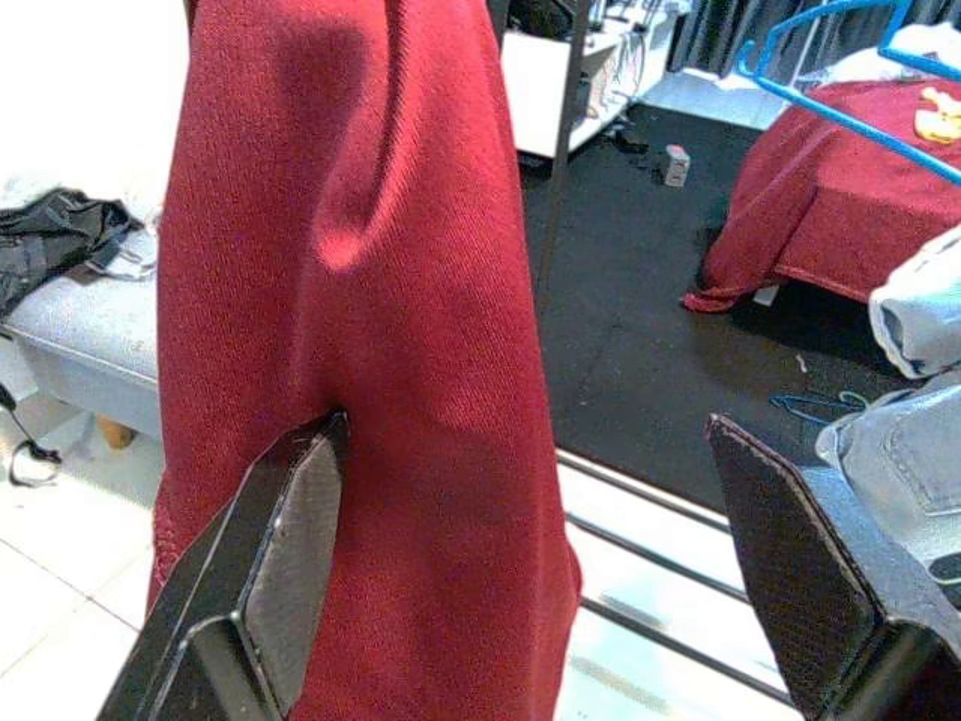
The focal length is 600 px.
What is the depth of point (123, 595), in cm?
84.0
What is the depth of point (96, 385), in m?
0.828
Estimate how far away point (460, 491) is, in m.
0.105
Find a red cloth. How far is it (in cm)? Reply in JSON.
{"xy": [346, 256], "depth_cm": 9.1}
